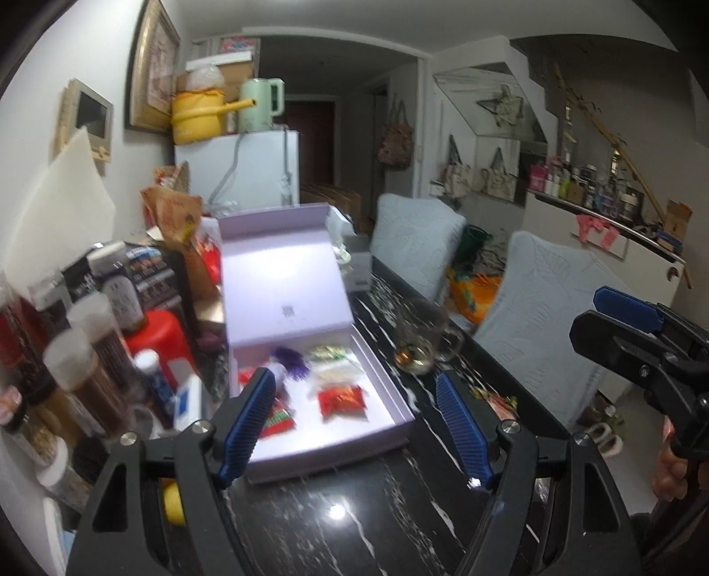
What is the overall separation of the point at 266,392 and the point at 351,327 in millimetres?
383

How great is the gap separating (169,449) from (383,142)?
262.9 centimetres

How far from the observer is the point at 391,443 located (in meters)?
0.325

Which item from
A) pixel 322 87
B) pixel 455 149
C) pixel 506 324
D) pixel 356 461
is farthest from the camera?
pixel 322 87

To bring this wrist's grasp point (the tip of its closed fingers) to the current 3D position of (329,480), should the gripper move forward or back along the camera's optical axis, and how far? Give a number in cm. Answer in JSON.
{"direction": "forward", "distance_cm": 15.5}

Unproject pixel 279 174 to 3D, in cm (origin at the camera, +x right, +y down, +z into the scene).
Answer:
(-29.8, -51.1, 100.2)

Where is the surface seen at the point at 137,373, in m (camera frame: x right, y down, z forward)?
(-0.256, 0.088, 0.240)

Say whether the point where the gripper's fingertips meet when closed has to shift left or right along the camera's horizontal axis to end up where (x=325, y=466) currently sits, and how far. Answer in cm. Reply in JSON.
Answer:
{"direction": "left", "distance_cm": 3.4}

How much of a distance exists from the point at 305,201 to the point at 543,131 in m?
1.708

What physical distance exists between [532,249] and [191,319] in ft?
2.722

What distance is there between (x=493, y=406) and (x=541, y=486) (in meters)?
0.152

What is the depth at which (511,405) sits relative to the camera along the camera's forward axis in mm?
341

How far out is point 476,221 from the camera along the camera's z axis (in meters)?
2.298

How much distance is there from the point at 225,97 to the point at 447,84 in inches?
68.98

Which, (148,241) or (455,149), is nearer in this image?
(148,241)

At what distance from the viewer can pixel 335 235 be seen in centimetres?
64.8

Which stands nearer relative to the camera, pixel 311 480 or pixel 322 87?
pixel 311 480

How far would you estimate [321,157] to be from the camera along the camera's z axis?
143.26 inches

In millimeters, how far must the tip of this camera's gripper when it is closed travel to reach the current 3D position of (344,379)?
290

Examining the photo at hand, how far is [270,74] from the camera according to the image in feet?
6.547

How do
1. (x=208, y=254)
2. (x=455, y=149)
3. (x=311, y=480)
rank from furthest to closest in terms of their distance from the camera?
1. (x=455, y=149)
2. (x=208, y=254)
3. (x=311, y=480)

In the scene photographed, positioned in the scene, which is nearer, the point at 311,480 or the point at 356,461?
the point at 311,480

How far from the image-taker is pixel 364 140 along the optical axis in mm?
3032

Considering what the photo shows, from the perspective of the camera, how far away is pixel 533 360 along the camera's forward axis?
0.579 metres

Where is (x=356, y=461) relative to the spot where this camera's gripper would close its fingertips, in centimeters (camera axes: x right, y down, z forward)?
(0.5, 17.7, 18.0)

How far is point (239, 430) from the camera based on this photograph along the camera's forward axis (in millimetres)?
75

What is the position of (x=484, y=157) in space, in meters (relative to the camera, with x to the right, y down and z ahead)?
(1.216, -1.316, 2.055)
